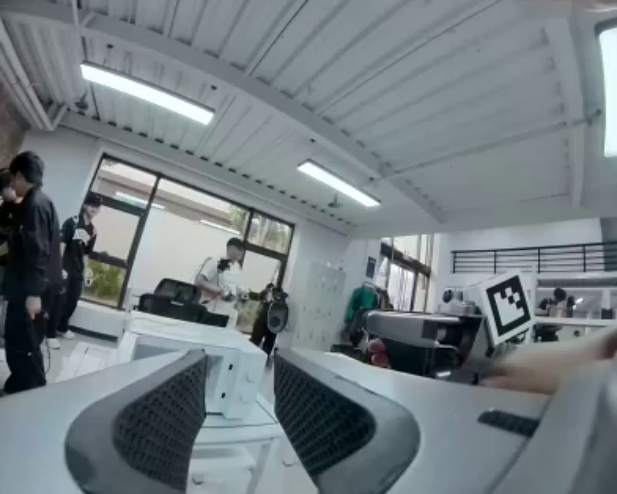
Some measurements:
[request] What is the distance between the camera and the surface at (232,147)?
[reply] 2.85 m
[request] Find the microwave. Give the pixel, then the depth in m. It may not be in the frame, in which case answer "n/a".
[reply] (221,370), 0.71 m
